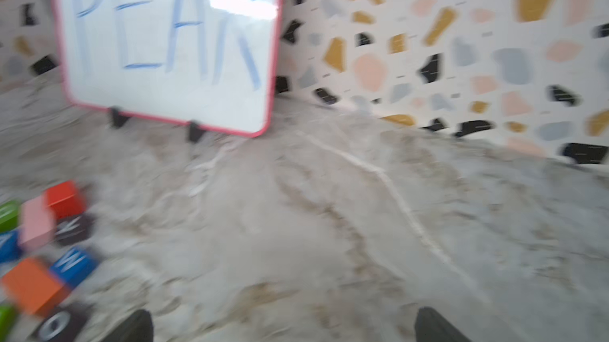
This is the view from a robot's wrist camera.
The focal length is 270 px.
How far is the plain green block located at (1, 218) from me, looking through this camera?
30.4 cm

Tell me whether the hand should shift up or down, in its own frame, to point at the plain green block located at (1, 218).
Down

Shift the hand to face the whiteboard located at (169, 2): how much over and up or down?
Left: 16.3 cm; up: 11.5 cm

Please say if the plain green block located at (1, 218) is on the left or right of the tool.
Left

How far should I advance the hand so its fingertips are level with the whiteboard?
36.6 cm

